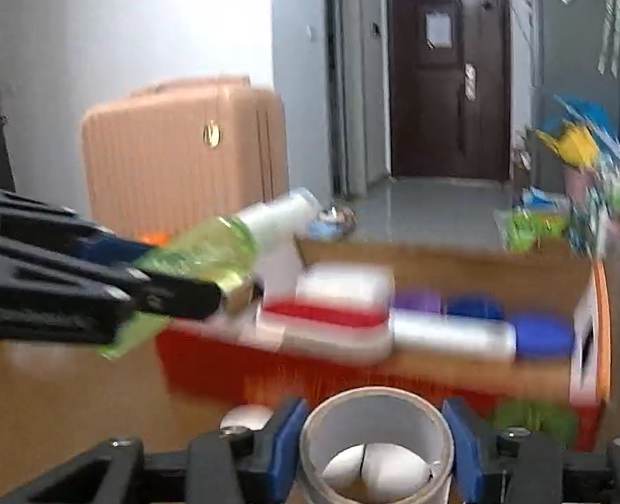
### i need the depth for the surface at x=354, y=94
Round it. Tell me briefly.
The distance from the camera to the surface at x=354, y=94 is 4.09 meters.

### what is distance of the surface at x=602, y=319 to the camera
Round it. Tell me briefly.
Relative to the camera, the surface at x=602, y=319 sits at a depth of 0.32 meters.

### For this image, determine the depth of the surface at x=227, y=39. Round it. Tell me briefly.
From the viewpoint of this photo, the surface at x=227, y=39 is 2.87 meters away.

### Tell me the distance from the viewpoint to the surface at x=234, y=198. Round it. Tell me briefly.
Looking through the camera, the surface at x=234, y=198 is about 0.67 meters away.

